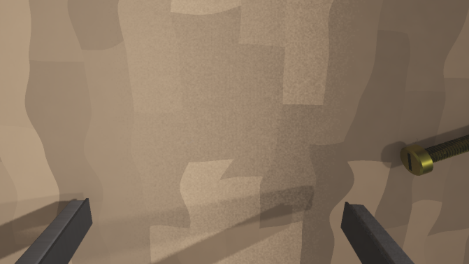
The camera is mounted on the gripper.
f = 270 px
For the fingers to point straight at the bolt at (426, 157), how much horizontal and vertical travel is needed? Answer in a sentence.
Shift it 7.8 cm to the right and 2.0 cm up.
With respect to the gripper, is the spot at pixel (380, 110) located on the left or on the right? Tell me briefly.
The spot at pixel (380, 110)? right.
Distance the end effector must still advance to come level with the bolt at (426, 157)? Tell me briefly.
Still 0.7 cm.
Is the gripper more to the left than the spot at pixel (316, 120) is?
yes
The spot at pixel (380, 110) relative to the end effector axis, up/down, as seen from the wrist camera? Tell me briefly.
A correction of 3.5 cm up.
